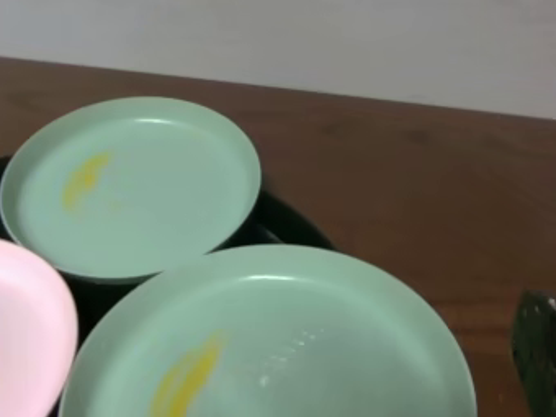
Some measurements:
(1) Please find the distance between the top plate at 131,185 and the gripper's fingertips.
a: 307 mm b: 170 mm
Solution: a
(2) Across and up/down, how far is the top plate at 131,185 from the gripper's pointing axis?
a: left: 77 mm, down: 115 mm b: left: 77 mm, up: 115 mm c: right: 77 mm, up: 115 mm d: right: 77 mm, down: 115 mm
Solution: a
